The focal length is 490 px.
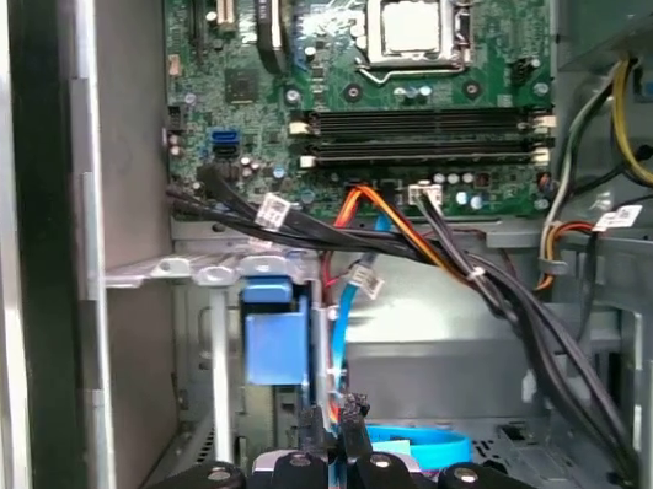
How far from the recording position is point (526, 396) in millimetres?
277

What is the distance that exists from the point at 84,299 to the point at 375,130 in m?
0.201

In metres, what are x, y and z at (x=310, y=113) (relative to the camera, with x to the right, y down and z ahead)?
(-0.010, -0.080, 0.294)

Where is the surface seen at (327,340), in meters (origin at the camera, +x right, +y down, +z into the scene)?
(0.000, 0.039, 0.196)

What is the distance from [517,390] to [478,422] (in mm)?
34

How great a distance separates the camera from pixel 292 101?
0.306 meters

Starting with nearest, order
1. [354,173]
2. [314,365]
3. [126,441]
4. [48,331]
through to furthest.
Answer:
[48,331] < [314,365] < [126,441] < [354,173]

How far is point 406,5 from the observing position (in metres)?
0.301

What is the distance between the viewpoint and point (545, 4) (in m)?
0.307

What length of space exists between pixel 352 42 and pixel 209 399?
0.840 feet

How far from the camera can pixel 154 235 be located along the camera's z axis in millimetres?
283

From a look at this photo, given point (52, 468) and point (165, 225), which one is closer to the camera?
point (52, 468)

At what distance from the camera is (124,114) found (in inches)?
9.50

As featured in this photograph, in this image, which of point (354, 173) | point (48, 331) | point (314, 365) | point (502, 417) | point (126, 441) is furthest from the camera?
point (502, 417)

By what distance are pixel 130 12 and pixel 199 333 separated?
0.202 meters

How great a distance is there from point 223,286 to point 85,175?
0.061m

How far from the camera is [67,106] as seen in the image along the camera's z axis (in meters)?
0.155

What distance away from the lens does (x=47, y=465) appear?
0.161m

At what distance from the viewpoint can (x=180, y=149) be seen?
301 mm

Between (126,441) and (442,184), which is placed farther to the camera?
(442,184)

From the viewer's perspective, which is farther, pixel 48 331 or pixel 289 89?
pixel 289 89

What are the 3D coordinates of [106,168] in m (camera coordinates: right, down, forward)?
(-0.102, -0.035, 0.218)

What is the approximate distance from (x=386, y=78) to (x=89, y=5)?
0.190m
